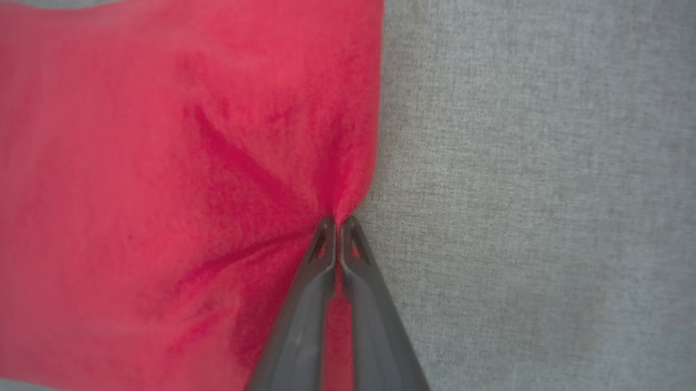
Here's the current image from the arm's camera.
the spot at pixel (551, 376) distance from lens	0.10 metres
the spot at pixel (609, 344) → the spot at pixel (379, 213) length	0.10 metres
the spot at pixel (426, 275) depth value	0.10 metres
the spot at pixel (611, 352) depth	0.09 metres
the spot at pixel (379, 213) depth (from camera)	0.10 metres
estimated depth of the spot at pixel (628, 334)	0.09 metres
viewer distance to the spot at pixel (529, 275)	0.09 metres
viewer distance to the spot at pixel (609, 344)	0.09 metres
